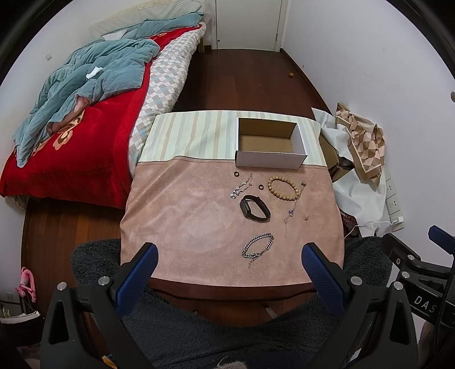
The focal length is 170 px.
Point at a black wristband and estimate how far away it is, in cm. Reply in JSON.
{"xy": [245, 208], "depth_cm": 41.3}
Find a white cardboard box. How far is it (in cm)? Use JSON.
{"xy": [264, 142], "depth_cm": 50.4}
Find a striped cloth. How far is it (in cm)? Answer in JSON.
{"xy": [198, 135], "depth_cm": 51.0}
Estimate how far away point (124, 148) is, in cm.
44.8
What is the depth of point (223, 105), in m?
1.217
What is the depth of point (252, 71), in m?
1.473
